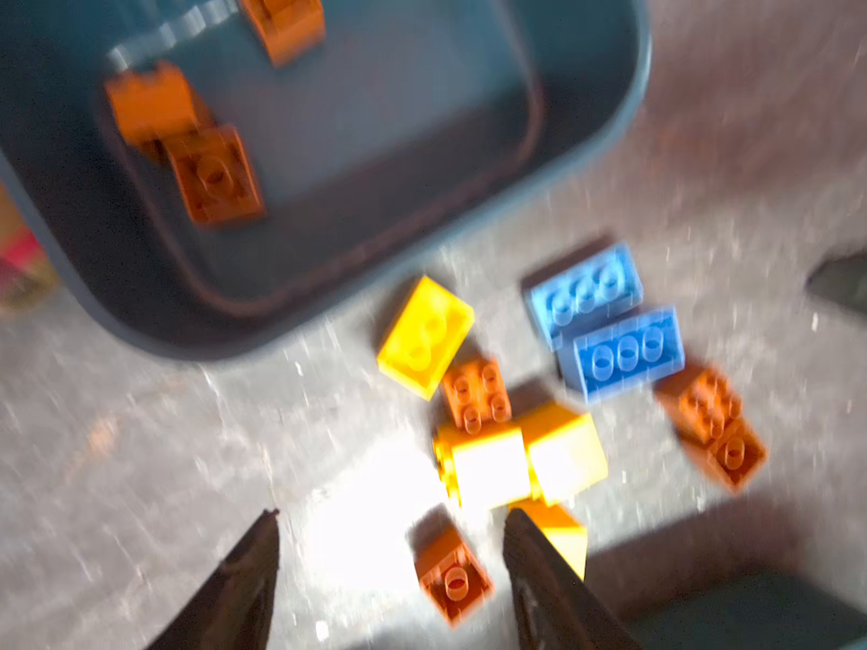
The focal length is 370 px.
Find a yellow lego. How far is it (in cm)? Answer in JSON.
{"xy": [434, 323], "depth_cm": 19.2}
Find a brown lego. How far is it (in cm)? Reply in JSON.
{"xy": [455, 583], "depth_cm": 20.6}
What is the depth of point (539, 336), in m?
0.22
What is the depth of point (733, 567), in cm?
25.2
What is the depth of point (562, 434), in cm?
19.5
